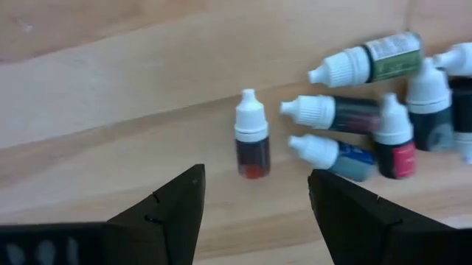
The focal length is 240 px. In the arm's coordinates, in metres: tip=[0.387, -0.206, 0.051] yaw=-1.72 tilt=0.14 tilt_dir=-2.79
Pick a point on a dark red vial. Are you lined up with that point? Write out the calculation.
Dark red vial: pixel (253, 152)
Where the gripper would land: (254, 154)
Error right in the picture ≈ 0.000 m
Error up in the picture ≈ 0.002 m
Picture right, in the arm's axes = (cos(yaw), sin(yaw)) = (cos(-1.72), sin(-1.72)) = (-0.149, -0.989)
Picture up, in the arm's axes = (-sin(yaw), cos(yaw)) = (0.989, -0.149)
Move = error right × picture right + error up × picture up = 0.000 × (-0.149, -0.989) + 0.002 × (0.989, -0.149) = (0.002, 0.000) m
Target = tip + move = (0.387, -0.206) + (0.002, 0.000) = (0.389, -0.206) m
Length of the move = √(0.002² + 0.000²) = 0.002 m
Lined up (within 0.02 m)? 0.002 < 0.02, so yes
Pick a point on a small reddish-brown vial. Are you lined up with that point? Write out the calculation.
Small reddish-brown vial: pixel (251, 126)
Where the gripper would land: (254, 154)
Error right in the picture ≈ -0.001 m
Error up in the picture ≈ 0.016 m
Picture right, in the arm's axes = (cos(yaw), sin(yaw)) = (cos(-1.72), sin(-1.72)) = (-0.149, -0.989)
Picture up, in the arm's axes = (-sin(yaw), cos(yaw)) = (0.989, -0.149)
Move = error right × picture right + error up × picture up = -0.001 × (-0.149, -0.989) + 0.016 × (0.989, -0.149) = (0.016, -0.001) m
Target = tip + move = (0.387, -0.206) + (0.016, -0.001) = (0.403, -0.207) m
Length of the move = √(0.016² + (-0.001)²) = 0.016 m
Lined up (within 0.02 m)? 0.016 < 0.02, so yes
